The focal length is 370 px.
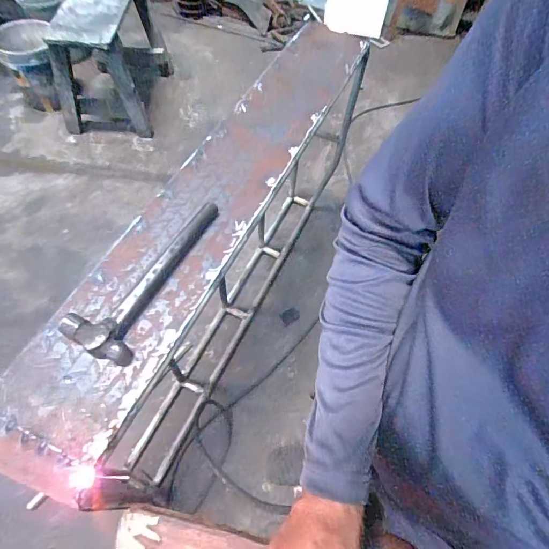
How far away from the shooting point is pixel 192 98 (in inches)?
83.92

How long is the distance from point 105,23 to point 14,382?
6.053 ft

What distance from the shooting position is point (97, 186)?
5.606 feet

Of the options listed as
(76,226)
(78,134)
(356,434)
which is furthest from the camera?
(78,134)

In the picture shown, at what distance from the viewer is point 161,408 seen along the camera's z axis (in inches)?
49.43

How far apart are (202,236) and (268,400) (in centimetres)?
83.4

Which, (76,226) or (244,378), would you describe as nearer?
(244,378)

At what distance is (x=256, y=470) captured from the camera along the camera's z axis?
1.203 m

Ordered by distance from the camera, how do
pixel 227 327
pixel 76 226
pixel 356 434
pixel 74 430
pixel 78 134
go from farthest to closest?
pixel 78 134 → pixel 76 226 → pixel 227 327 → pixel 74 430 → pixel 356 434

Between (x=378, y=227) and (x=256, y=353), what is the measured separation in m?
1.146

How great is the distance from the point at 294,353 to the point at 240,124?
0.877 m

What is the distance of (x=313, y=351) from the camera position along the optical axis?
56.57 inches

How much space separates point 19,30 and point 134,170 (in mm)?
862

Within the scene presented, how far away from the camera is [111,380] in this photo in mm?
547

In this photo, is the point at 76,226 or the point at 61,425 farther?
the point at 76,226

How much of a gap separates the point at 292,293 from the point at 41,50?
1538 mm

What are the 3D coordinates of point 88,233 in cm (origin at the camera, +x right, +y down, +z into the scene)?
(-81.3, -17.9, 163.4)

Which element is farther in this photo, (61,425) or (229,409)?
(229,409)

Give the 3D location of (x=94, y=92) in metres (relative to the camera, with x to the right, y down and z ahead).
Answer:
(-1.068, -1.081, 2.223)

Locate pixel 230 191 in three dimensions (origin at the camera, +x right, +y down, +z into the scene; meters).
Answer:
(-0.089, -0.167, 0.753)

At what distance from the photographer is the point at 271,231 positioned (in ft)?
5.435

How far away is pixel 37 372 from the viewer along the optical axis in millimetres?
541

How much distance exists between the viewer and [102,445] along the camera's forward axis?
50.6 cm
